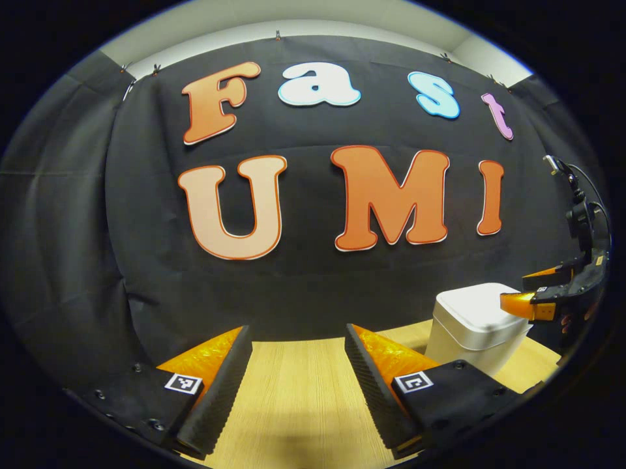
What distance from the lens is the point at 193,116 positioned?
45.5cm

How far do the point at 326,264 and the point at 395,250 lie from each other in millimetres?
200

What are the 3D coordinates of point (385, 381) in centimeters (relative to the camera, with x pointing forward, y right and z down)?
(6.9, 3.5, 7.6)

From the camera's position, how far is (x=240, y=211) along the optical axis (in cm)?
50.0

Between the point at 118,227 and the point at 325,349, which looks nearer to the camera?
the point at 118,227

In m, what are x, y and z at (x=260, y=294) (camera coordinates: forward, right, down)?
(0.556, -0.147, 0.193)

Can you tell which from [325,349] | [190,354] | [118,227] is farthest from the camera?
[325,349]

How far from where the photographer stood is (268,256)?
1.737ft

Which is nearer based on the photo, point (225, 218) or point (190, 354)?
point (190, 354)

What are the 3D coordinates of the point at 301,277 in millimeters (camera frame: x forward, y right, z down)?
(551, -30, 131)

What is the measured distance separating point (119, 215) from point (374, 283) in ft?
2.464

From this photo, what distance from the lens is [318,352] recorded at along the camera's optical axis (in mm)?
584

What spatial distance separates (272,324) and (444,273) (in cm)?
58.5

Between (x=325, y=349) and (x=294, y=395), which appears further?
(x=325, y=349)

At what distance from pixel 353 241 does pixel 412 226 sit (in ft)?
0.595

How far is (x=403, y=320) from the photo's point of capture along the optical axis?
629 millimetres

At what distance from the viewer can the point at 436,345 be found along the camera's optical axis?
33.4 cm

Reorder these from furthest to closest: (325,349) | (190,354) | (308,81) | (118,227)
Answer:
(325,349), (308,81), (118,227), (190,354)

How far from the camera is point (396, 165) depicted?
0.496 m

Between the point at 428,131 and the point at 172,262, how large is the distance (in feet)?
2.888

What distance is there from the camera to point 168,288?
0.488 meters

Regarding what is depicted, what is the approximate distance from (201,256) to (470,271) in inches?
34.55

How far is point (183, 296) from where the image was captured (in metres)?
0.517
